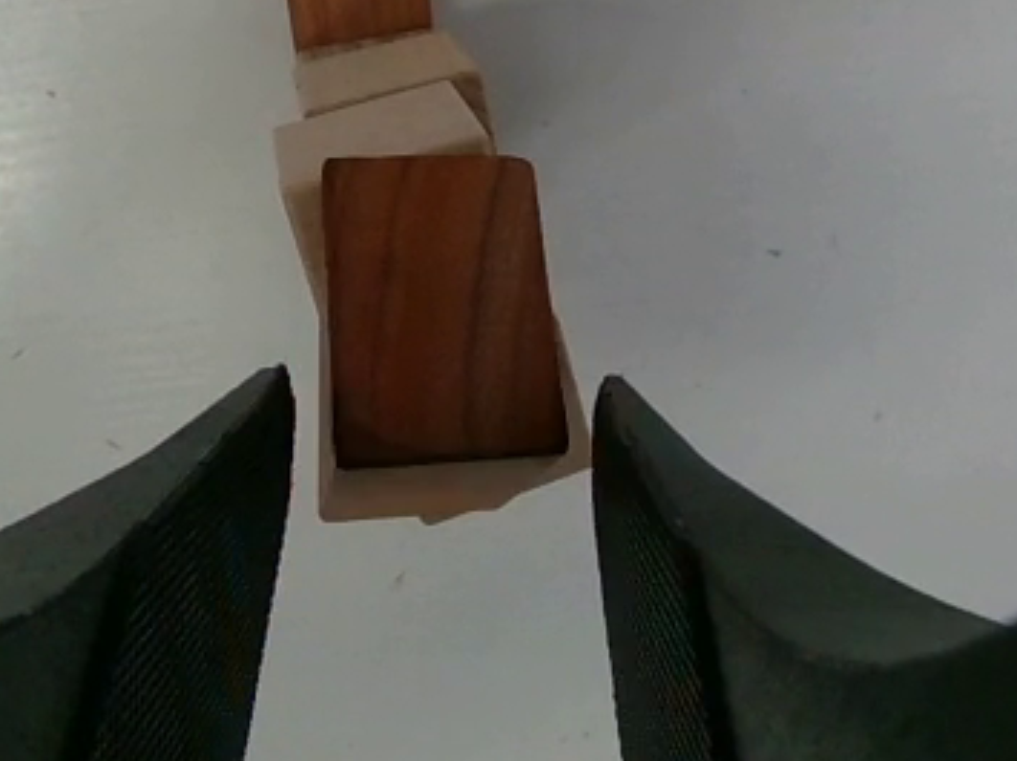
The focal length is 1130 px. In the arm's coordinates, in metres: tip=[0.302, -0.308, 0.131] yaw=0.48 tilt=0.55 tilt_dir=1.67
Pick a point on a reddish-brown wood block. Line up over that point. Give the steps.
Reddish-brown wood block: pixel (438, 277)
Going straight down, the gripper lands at: (436, 390)
Offset right in the picture ≈ 0.001 m
Offset up in the picture ≈ 0.014 m
Picture right, in the arm's axes = (cos(yaw), sin(yaw)) = (cos(0.48), sin(0.48)) = (0.887, 0.462)
Picture up, in the arm's axes = (-sin(yaw), cos(yaw)) = (-0.462, 0.887)
Move = offset right × picture right + offset up × picture up = 0.001 × (0.887, 0.462) + 0.014 × (-0.462, 0.887) = (-0.006, 0.013) m
Target = tip + move = (0.302, -0.308) + (-0.006, 0.013) = (0.296, -0.295) m
Distance to move = √((-0.006)² + 0.013²) = 0.014 m
Lined up to begin with (within 0.02 m)? 0.014 < 0.02, so yes
